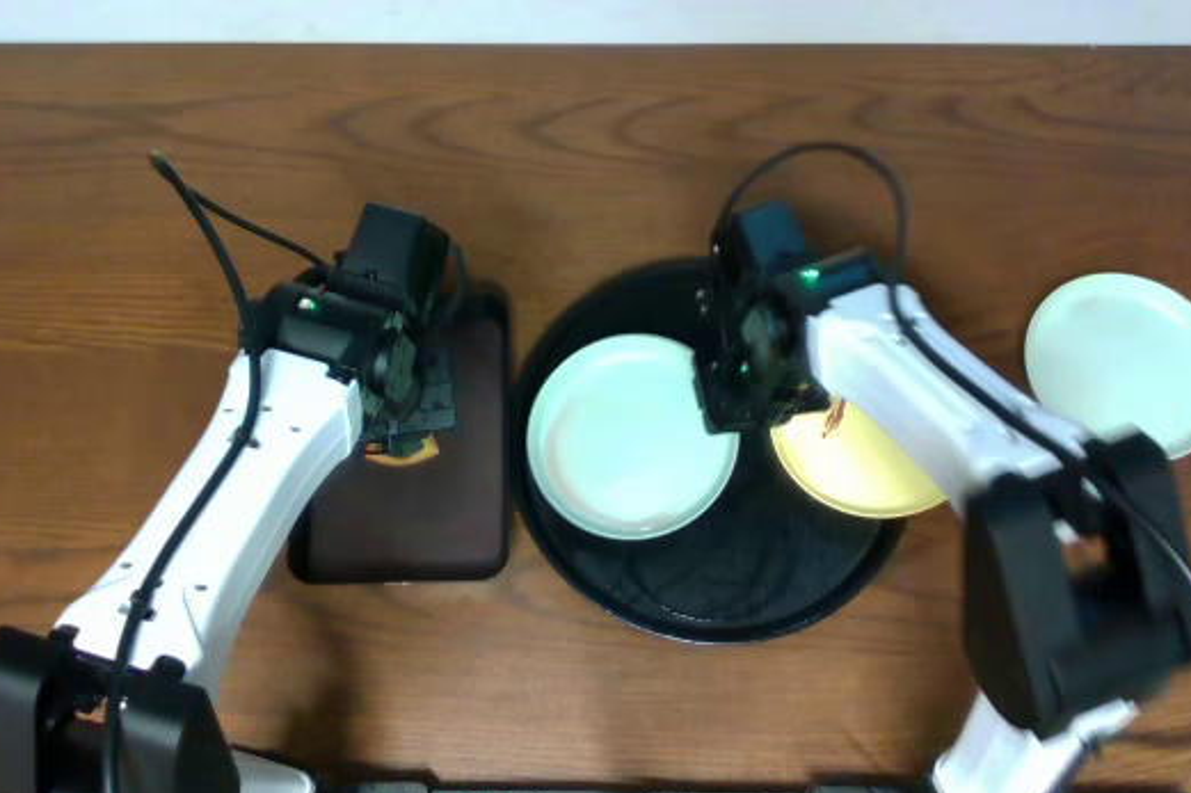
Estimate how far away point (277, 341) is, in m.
0.543
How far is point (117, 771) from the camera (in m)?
0.416
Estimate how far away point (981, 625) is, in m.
0.503
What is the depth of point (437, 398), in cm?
73.4
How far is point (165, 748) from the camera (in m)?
0.405
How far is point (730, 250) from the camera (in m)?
0.740
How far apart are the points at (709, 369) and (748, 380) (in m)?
0.041
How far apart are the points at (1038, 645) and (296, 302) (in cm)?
40.3
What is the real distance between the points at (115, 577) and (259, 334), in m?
0.151
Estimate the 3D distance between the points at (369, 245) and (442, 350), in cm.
13.4
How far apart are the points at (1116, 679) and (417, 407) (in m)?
0.453
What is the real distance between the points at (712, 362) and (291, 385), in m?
0.386
